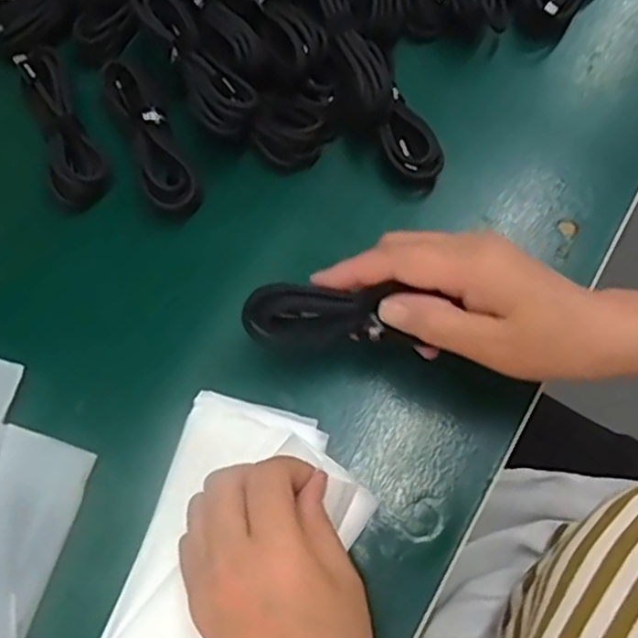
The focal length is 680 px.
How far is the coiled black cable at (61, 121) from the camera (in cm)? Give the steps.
Endpoints: (34, 47), (88, 209)
True size ≈ 10.7 cm
Size in pixels = √((88 - 34)² + (209 - 47)²) = 171 px
Depth = focal length × true size / size in pixels = 680 × 10.7 / 171 = 42.5 cm
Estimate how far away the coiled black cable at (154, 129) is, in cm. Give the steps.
Endpoints: (112, 59), (185, 218)
True size ≈ 10.7 cm
Size in pixels = √((185 - 112)² + (218 - 59)²) = 175 px
Depth = focal length × true size / size in pixels = 680 × 10.7 / 175 = 41.6 cm
